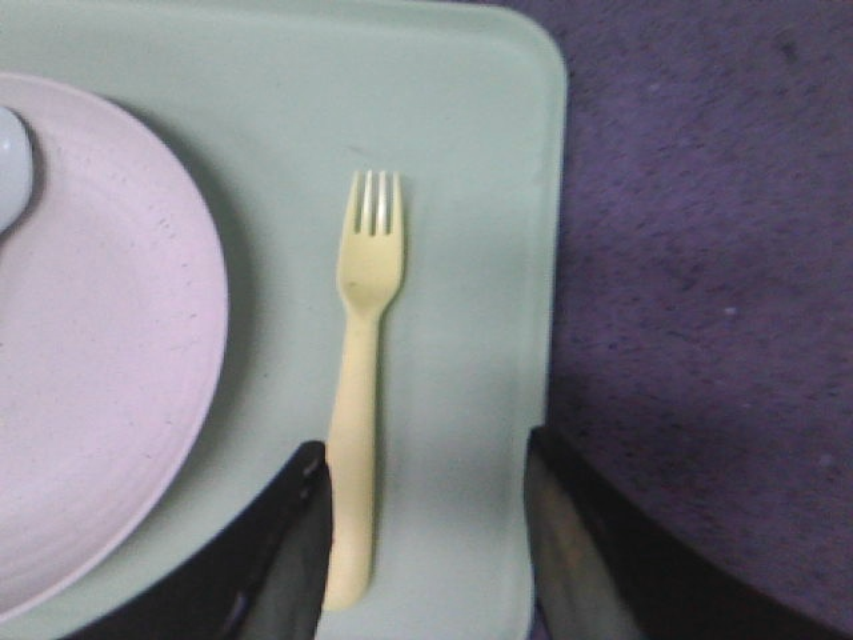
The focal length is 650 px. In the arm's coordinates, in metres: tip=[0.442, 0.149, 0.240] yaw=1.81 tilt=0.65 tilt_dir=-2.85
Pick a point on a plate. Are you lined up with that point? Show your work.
Plate: pixel (113, 294)
Spot straight below the gripper: (451, 494)
Error right in the picture ≈ -0.128 m
Error up in the picture ≈ 0.075 m
Picture right, in the arm's axes = (cos(yaw), sin(yaw)) = (cos(1.81), sin(1.81)) = (-0.237, 0.972)
Picture up, in the arm's axes = (-sin(yaw), cos(yaw)) = (-0.972, -0.237)
Move = error right × picture right + error up × picture up = -0.128 × (-0.237, 0.972) + 0.075 × (-0.972, -0.237) = (-0.043, -0.142) m
Goal = tip + move = (0.442, 0.149) + (-0.043, -0.142) = (0.399, 0.007) m
Length of the move = √((-0.043)² + (-0.142)²) = 0.148 m
Lined up (within 0.02 m)? 0.148 ≥ 0.02, so no
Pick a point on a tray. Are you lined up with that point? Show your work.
Tray: pixel (276, 96)
Spot straight below the gripper: (451, 494)
Error right in the picture ≈ -0.070 m
Error up in the picture ≈ 0.162 m
Picture right, in the arm's axes = (cos(yaw), sin(yaw)) = (cos(1.81), sin(1.81)) = (-0.237, 0.972)
Picture up, in the arm's axes = (-sin(yaw), cos(yaw)) = (-0.972, -0.237)
Move = error right × picture right + error up × picture up = -0.070 × (-0.237, 0.972) + 0.162 × (-0.972, -0.237) = (-0.141, -0.106) m
Goal = tip + move = (0.442, 0.149) + (-0.141, -0.106) = (0.301, 0.043) m
Length of the move = √((-0.141)² + (-0.106)²) = 0.176 m
Lined up (within 0.02 m)? 0.176 ≥ 0.02, so no
